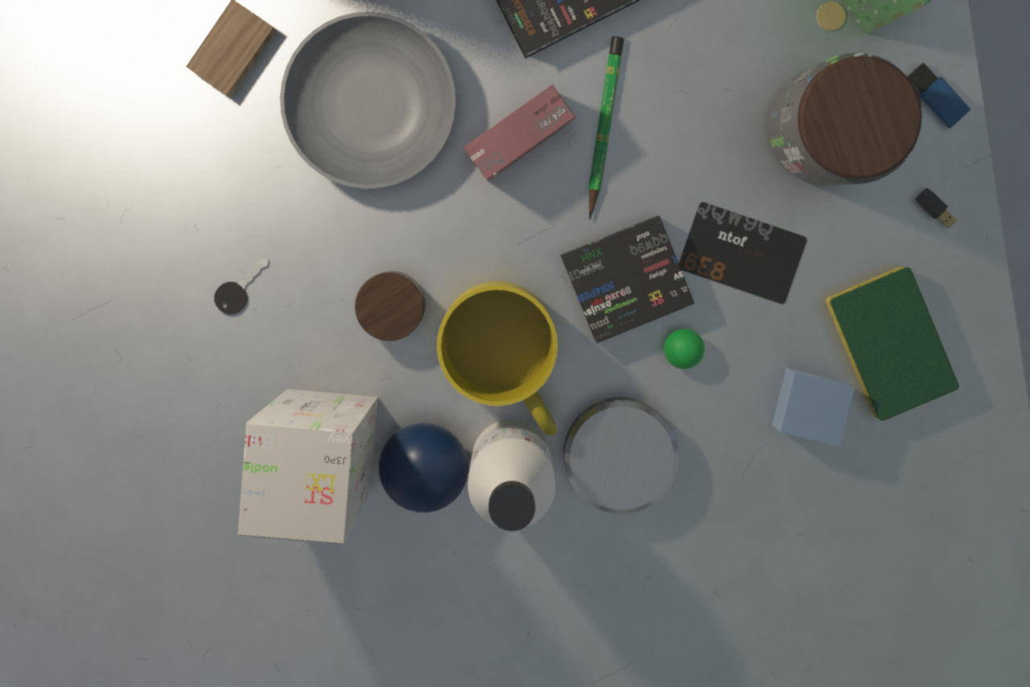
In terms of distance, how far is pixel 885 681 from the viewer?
1.417 metres

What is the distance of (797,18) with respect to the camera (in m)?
1.380

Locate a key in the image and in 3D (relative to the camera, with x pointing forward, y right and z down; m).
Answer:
(236,291), at (1.390, -0.209, -0.039)

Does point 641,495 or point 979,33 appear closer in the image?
point 641,495

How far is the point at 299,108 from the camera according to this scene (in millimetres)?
1367

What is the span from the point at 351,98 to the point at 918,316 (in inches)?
17.78

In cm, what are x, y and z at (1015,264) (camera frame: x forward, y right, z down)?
(233.0, 63.1, -10.0)

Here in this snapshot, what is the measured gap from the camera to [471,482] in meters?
1.258

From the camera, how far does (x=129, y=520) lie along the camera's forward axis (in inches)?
55.35

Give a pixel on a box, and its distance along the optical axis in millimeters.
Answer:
(307, 466), 1182 millimeters

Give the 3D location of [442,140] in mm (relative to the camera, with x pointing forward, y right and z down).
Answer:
(1349, -53, -148)

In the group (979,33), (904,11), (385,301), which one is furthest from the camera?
(979,33)

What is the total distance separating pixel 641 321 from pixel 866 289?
16.8 cm

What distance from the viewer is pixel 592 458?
136.8 centimetres

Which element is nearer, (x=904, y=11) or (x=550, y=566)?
(x=904, y=11)

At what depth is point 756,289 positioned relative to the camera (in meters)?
1.394

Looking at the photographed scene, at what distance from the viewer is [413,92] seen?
137.9 centimetres

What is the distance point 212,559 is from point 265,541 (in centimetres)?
4.3

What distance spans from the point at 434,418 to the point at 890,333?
347mm
